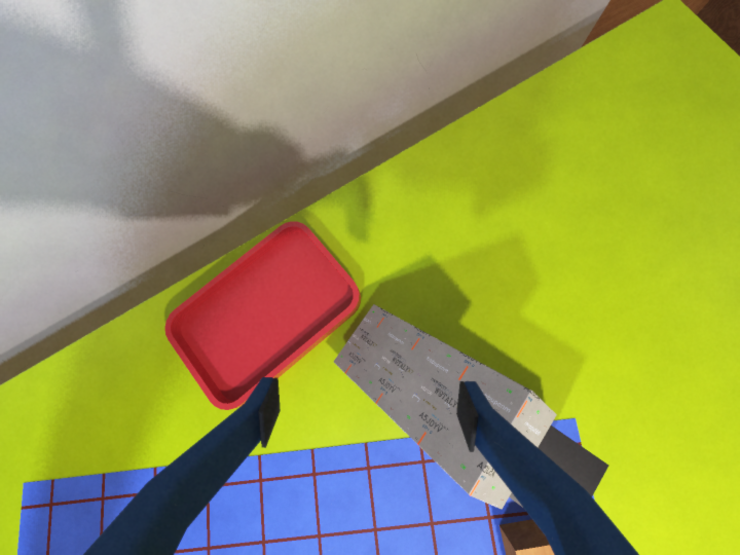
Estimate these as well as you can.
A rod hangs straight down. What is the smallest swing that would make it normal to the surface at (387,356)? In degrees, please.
46
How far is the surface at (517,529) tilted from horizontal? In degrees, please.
90
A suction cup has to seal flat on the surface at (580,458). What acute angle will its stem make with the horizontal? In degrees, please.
90
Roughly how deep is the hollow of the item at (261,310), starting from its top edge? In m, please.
0.02
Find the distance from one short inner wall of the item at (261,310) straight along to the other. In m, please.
0.18
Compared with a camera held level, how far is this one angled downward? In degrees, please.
77
